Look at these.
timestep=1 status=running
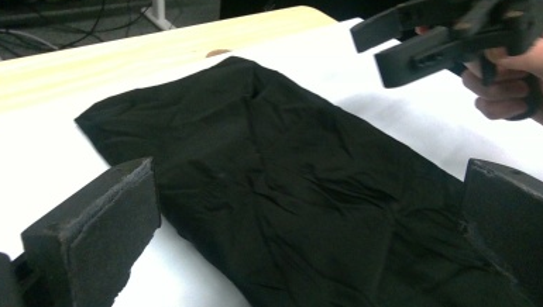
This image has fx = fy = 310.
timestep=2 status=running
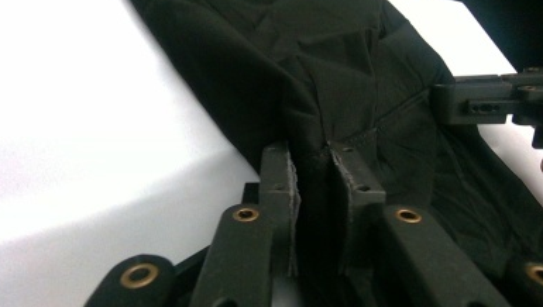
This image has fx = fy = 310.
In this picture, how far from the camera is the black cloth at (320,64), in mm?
131
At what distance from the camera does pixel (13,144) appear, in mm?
86
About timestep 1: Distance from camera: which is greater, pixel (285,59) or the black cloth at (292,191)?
pixel (285,59)
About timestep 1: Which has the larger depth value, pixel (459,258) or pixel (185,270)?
pixel (459,258)
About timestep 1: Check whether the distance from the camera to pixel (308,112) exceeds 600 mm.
No.
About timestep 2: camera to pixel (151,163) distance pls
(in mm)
103
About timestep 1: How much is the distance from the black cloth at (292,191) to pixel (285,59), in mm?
187
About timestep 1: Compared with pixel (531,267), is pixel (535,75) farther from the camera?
Yes.
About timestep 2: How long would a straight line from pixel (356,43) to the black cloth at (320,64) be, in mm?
37
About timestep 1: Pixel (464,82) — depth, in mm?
238
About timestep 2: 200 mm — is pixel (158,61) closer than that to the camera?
Yes.
